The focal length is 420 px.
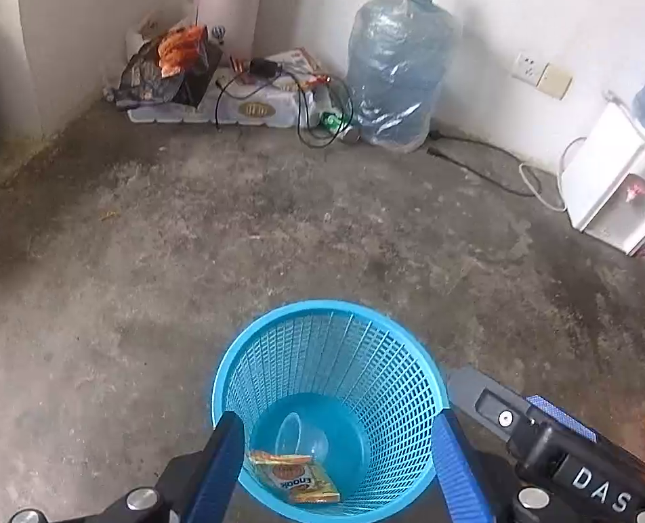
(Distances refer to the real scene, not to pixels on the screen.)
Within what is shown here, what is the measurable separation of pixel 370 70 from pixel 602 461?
1.059 metres

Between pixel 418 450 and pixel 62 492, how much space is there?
52.2 cm

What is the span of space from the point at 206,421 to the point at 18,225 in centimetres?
62.8

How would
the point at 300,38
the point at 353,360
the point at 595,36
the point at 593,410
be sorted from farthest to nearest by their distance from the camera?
the point at 300,38 → the point at 595,36 → the point at 593,410 → the point at 353,360

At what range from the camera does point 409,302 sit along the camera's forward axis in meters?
0.790

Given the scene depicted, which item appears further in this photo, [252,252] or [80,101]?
[80,101]

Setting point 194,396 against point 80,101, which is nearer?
point 194,396

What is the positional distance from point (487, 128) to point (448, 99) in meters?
0.159

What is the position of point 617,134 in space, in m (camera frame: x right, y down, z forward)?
(0.817, -0.393, 0.921)

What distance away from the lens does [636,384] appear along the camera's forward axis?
76.7 cm

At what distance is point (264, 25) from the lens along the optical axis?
1169 mm

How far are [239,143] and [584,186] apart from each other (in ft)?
3.249

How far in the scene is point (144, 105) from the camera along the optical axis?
3.027 feet

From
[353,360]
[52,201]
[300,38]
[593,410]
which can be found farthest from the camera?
[300,38]

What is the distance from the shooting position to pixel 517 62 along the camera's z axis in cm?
104.4

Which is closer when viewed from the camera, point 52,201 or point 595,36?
point 52,201

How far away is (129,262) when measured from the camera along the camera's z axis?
2.420ft

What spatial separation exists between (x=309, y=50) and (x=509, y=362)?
1.064 metres

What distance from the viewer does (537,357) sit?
764 mm

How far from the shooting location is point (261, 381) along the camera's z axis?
0.527m

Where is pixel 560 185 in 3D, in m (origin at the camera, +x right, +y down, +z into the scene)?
(0.774, -0.276, 1.198)

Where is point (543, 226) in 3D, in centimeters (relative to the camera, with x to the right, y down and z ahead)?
(61.1, -11.4, 104.8)

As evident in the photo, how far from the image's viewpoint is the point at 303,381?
585 mm
